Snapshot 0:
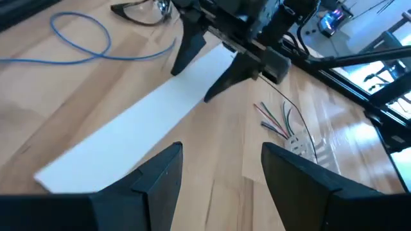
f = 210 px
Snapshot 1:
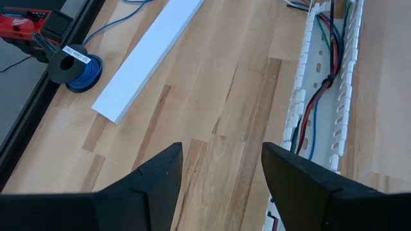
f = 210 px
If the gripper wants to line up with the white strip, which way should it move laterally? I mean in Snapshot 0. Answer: Left.
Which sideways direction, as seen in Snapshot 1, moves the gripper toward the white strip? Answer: Left.
